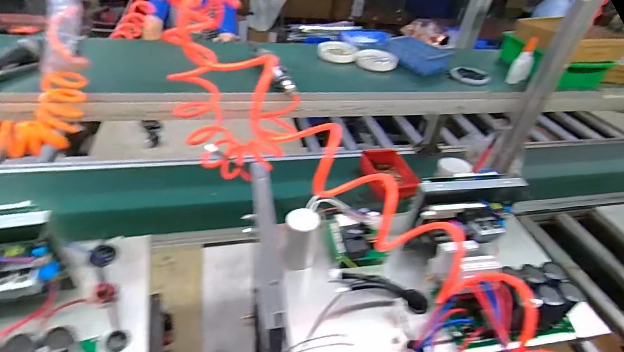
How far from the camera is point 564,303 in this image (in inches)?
20.31

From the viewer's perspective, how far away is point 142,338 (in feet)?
1.558

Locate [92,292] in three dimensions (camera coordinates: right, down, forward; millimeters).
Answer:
(-297, 158, 500)

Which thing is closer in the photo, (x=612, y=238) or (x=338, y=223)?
(x=338, y=223)

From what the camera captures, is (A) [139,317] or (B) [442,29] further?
(B) [442,29]

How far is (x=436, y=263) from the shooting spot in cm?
57.6

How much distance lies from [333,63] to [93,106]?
21.40 inches

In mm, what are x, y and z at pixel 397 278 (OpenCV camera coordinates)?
(150, 178, 644)

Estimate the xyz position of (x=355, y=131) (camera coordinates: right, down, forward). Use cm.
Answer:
(22.9, -23.5, 195.6)

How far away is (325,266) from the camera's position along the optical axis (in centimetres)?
62.1

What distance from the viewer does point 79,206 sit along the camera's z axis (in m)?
1.233

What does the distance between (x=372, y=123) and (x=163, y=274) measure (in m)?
1.114

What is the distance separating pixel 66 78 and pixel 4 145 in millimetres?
819

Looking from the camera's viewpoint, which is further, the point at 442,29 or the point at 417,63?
the point at 442,29

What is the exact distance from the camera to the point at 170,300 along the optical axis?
0.760m

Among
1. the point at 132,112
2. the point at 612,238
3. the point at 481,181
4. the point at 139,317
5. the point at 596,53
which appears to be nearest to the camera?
the point at 139,317

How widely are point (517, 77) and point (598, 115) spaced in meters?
1.357

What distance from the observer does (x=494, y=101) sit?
0.897m

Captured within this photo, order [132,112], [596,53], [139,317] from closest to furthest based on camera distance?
[139,317] → [132,112] → [596,53]

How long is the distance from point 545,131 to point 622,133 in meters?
0.317

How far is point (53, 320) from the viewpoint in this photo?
48.1 cm

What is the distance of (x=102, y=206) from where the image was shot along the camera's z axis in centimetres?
121.6

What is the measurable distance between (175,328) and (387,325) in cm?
43.3
